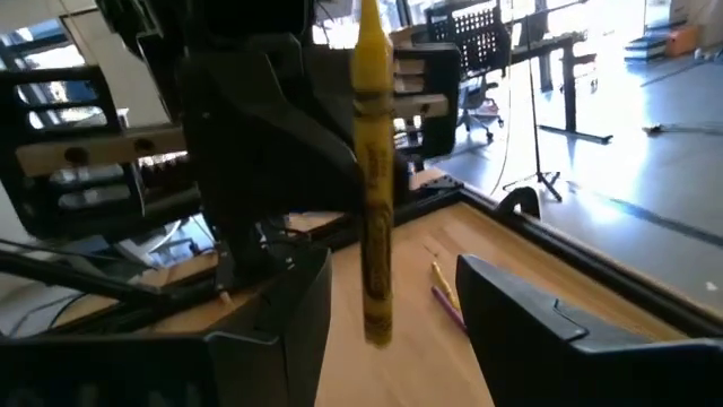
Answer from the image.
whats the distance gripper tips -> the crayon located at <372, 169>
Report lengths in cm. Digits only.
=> 3.6
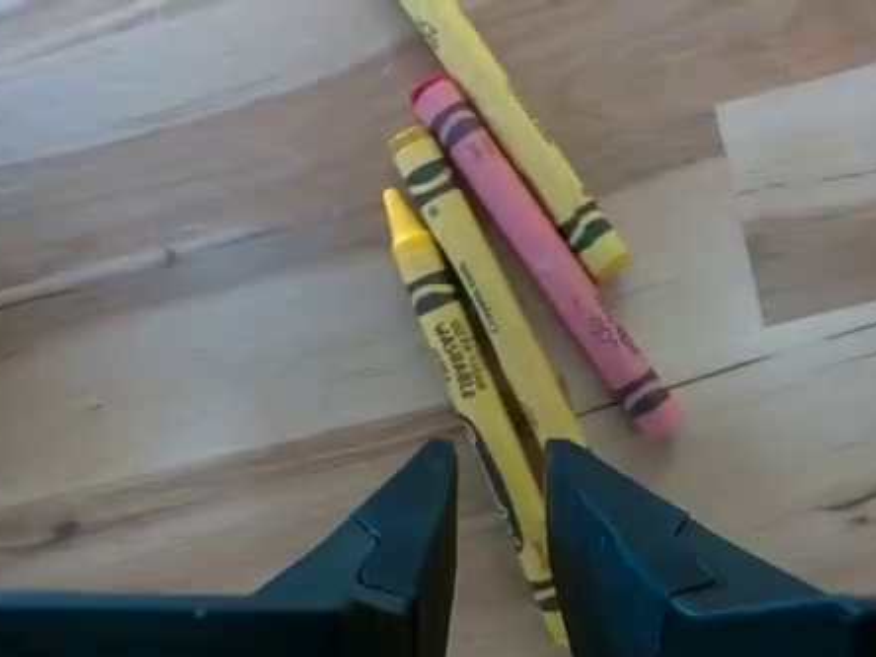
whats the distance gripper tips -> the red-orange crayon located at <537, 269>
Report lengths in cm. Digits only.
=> 3.7
